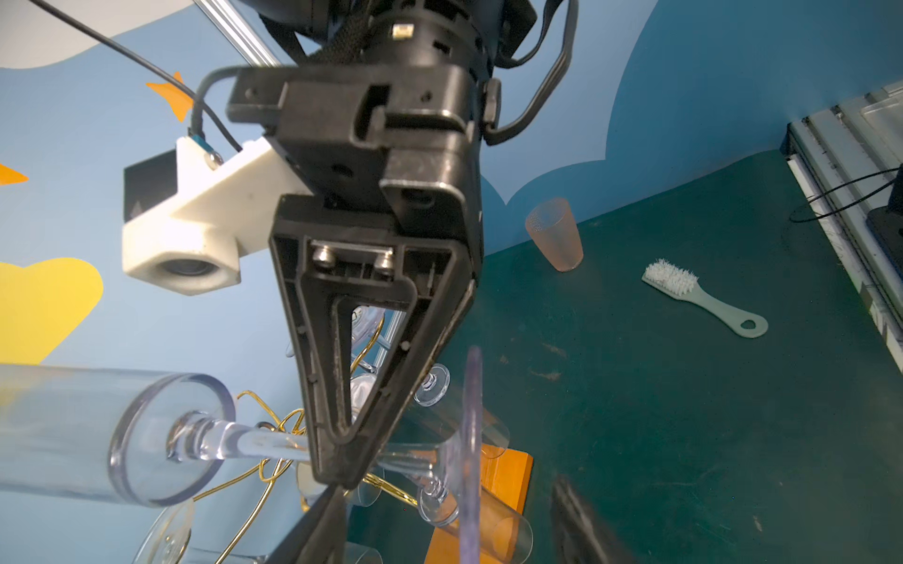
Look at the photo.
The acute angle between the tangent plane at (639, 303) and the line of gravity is 90 degrees.
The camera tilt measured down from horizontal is 33 degrees.
